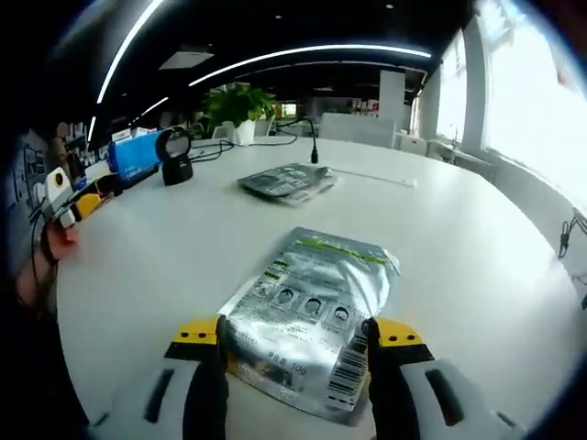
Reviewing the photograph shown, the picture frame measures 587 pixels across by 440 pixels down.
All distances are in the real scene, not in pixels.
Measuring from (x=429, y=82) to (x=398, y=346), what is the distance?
5.657 metres

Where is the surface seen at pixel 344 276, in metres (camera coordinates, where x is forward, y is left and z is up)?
(0.151, -0.031, -0.041)

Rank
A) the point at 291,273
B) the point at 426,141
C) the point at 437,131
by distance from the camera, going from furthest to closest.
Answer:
1. the point at 437,131
2. the point at 426,141
3. the point at 291,273

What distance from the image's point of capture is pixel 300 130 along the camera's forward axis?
4068mm

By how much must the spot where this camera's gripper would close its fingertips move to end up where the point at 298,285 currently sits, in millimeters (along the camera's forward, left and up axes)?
(18, 17, 9)

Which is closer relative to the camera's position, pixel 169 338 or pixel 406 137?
pixel 169 338

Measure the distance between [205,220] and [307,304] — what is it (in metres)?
0.186

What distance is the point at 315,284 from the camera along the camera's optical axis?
145 millimetres

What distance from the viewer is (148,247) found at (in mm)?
182

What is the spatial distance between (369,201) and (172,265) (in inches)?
11.11

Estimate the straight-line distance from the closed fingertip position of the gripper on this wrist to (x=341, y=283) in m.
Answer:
0.026

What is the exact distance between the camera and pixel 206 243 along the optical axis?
0.196 m

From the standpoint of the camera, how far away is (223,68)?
11.008 ft

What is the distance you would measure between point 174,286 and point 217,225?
10.2cm

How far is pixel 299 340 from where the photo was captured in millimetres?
103

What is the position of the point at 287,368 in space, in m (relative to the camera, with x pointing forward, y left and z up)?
(0.088, 0.010, -0.081)

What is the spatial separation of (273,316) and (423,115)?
18.755ft

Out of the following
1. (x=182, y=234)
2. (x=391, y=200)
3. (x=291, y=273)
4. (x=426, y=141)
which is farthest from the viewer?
(x=426, y=141)

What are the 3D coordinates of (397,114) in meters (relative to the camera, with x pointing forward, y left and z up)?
(4.056, -2.395, 2.924)

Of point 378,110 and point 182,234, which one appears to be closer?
point 182,234

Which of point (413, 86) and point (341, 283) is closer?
point (341, 283)

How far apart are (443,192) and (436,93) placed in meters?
4.438

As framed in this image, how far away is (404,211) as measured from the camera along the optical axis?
26.9 cm

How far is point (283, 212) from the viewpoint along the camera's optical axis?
257 mm

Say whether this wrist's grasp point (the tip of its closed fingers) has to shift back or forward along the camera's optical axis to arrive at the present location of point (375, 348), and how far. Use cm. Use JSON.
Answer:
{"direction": "back", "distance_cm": 5.3}

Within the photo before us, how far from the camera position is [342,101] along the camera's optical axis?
15.267ft

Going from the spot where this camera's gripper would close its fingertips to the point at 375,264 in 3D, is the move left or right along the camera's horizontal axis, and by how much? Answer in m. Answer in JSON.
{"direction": "right", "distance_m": 0.051}
